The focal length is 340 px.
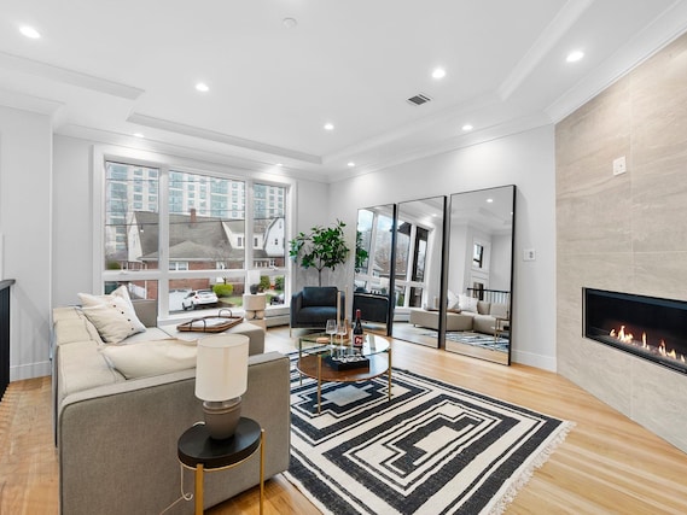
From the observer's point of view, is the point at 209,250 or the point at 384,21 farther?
the point at 209,250

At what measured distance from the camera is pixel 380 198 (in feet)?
17.8

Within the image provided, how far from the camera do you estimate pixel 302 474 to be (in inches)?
73.2

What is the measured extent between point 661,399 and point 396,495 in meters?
1.96

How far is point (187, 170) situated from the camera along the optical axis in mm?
5009

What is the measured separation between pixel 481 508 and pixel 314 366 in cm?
156

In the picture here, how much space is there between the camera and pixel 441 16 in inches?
91.9

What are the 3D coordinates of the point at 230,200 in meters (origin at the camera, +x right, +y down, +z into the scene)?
(-1.80, -0.90, 5.47)

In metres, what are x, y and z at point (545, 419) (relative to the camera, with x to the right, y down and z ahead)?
(1.47, 1.18, 2.49)

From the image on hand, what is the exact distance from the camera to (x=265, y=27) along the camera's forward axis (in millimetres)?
2464

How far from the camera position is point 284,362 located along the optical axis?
1.76 m

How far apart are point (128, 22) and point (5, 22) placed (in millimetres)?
817

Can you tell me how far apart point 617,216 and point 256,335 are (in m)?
3.28

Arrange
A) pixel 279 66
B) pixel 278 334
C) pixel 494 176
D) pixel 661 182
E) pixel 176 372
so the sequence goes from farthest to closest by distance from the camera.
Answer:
pixel 278 334 > pixel 494 176 > pixel 279 66 > pixel 661 182 > pixel 176 372

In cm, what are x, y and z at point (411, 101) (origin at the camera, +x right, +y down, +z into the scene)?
(71, -164, 360)

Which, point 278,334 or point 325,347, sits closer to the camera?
point 325,347

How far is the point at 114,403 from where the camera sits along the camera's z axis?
127cm

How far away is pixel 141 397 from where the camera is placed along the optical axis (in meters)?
1.33

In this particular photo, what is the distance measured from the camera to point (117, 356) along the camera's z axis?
1.51 metres

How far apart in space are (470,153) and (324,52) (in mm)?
2346

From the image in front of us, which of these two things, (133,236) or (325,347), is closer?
(325,347)

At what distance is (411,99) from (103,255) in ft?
13.3

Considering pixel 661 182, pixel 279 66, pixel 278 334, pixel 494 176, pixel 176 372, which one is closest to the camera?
pixel 176 372
